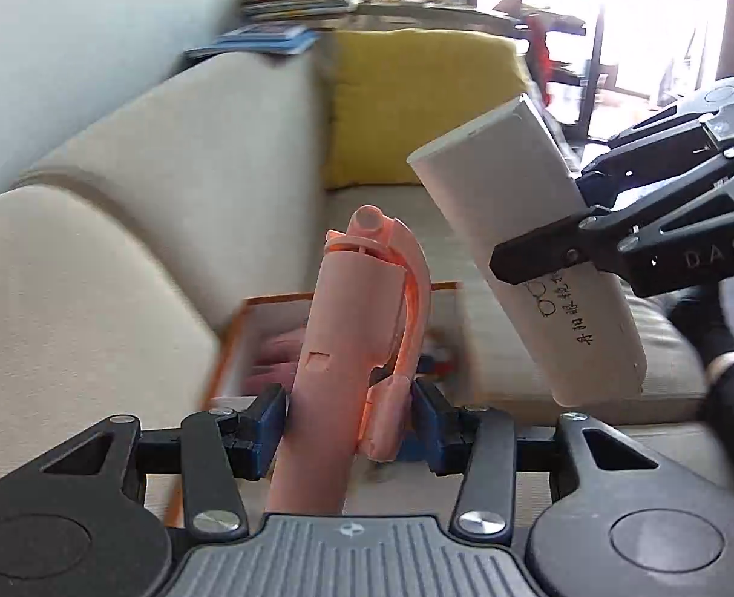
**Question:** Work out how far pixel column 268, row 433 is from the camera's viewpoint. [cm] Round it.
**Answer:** 11 centimetres from the camera.

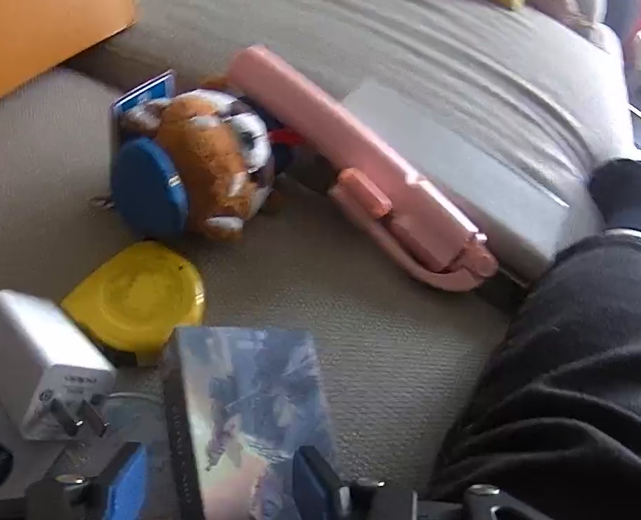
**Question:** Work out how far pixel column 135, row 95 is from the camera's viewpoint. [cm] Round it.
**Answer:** 21 centimetres from the camera.

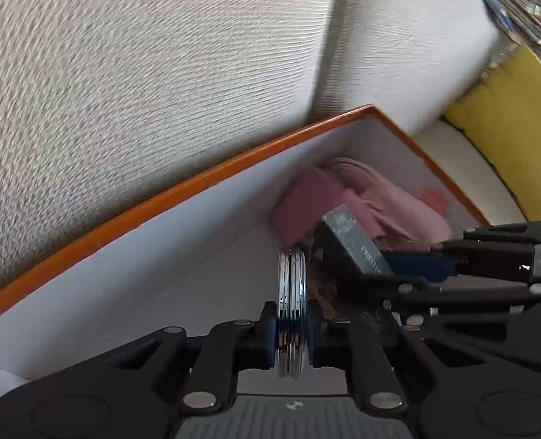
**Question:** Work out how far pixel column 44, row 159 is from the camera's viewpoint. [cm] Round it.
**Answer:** 8 centimetres from the camera.

